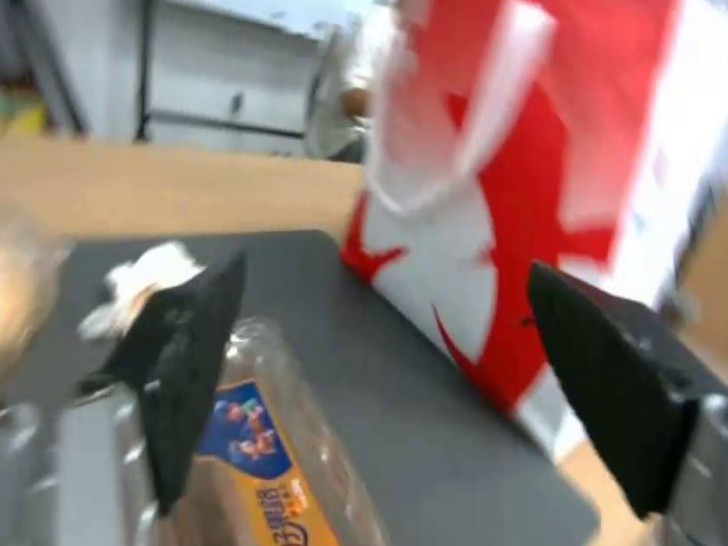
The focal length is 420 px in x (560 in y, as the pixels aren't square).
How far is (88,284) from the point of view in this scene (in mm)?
353

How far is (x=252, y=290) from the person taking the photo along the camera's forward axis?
15.76 inches

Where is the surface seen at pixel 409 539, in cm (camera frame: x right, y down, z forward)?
(2.5, 11.3, 23.5)

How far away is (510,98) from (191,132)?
113.20 inches

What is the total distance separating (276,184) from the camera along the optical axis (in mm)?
653

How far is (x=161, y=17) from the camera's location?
96.79 inches

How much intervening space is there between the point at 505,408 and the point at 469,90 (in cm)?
18.4

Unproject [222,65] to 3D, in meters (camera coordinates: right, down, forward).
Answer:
(-0.954, -1.050, 2.809)

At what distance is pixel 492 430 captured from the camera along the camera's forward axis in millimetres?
317

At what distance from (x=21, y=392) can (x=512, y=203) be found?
0.338 m

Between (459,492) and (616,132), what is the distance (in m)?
0.194

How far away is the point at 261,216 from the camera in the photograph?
1.789 ft

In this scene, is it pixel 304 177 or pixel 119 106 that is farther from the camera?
pixel 119 106

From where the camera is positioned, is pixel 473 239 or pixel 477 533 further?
pixel 473 239

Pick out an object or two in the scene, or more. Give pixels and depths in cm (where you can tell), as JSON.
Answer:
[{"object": "tissue", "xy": [141, 274], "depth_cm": 32.9}, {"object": "clear tomato tray", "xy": [284, 452]}, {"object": "takeout bag", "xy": [526, 185], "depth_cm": 29.2}]

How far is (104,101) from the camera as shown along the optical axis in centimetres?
239.6

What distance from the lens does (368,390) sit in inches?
12.87
